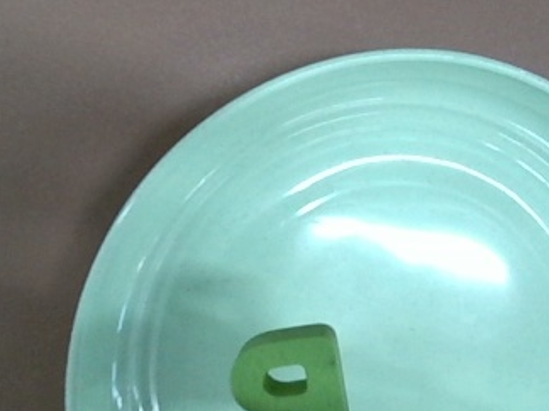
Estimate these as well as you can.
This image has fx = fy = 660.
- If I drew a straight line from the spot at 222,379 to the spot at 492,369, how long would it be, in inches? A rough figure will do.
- approximately 3 in
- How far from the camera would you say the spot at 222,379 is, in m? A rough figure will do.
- approximately 0.20 m
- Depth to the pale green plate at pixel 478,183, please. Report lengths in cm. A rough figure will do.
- approximately 20 cm
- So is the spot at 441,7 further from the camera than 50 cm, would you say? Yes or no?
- no
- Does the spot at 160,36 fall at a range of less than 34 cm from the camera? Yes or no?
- yes
